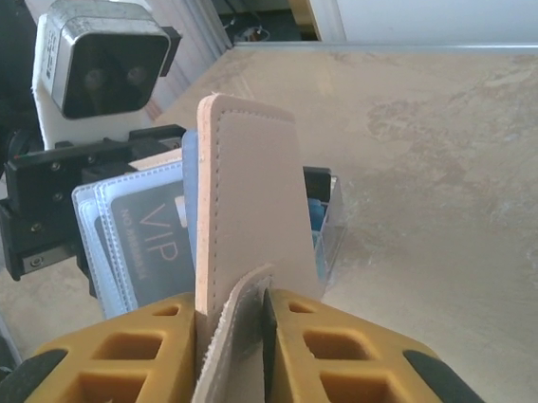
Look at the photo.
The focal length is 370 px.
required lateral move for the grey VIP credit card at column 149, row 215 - Left.
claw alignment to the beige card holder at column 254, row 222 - Right 0.005 meters; up 0.017 meters.
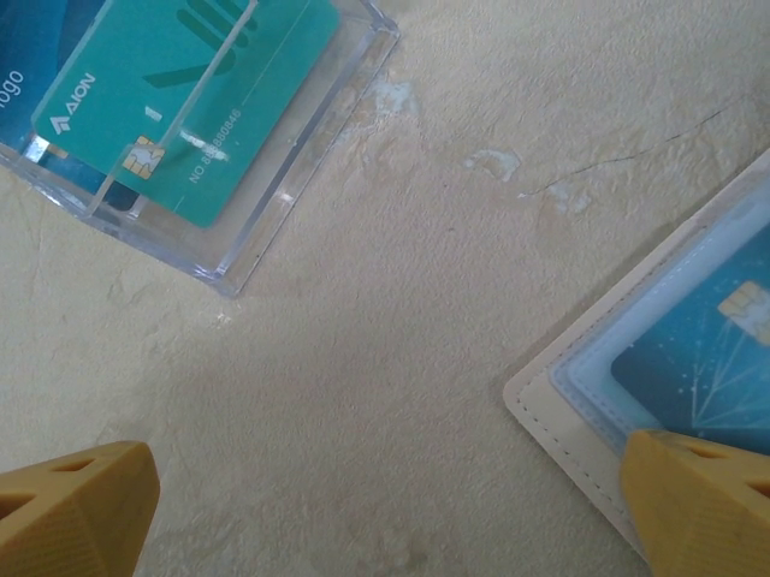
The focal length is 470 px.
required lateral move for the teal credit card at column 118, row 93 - Left.
